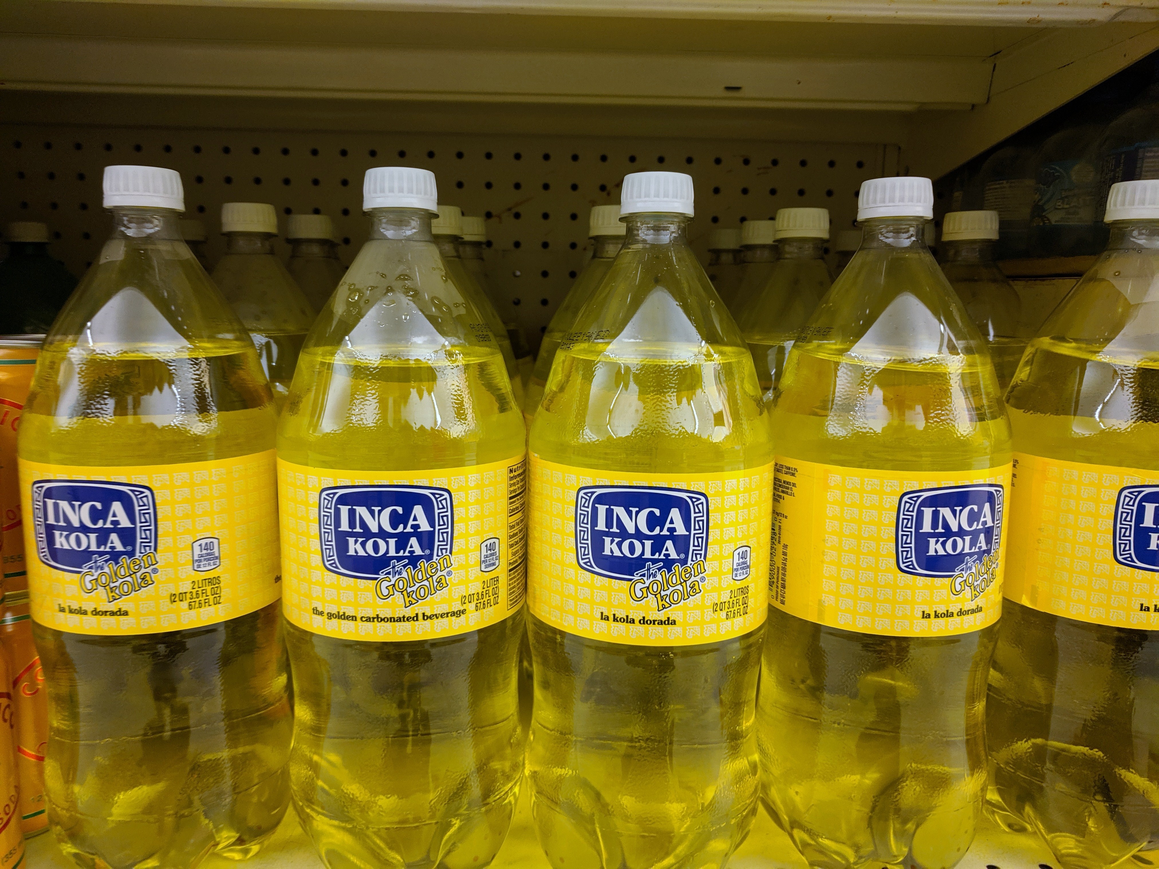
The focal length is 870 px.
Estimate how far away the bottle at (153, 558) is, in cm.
40.2
